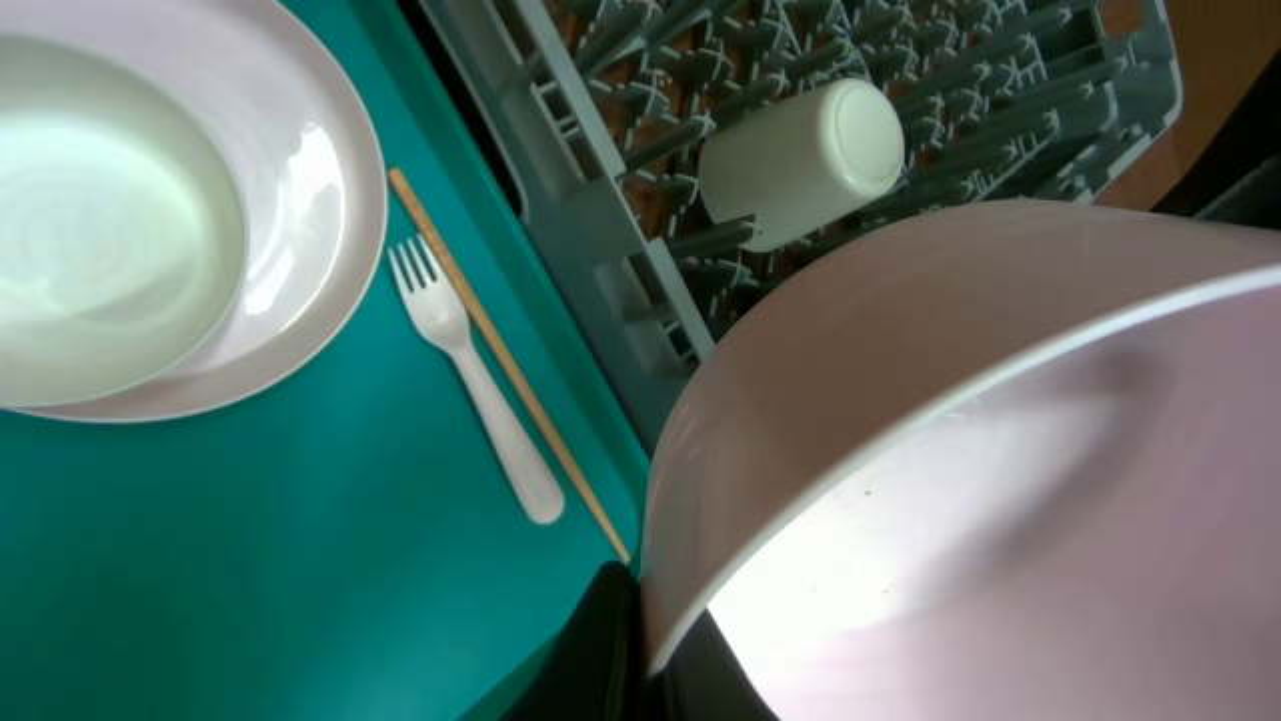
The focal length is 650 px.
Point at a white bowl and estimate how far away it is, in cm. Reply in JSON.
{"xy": [123, 213], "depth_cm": 25.5}
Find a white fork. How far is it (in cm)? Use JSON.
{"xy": [429, 293], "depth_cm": 31.4}
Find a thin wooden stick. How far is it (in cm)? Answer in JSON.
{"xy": [397, 179], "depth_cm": 30.7}
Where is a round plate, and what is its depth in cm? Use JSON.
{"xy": [229, 53], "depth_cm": 27.1}
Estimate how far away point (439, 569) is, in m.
0.324
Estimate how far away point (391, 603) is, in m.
0.313
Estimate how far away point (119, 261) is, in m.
0.254
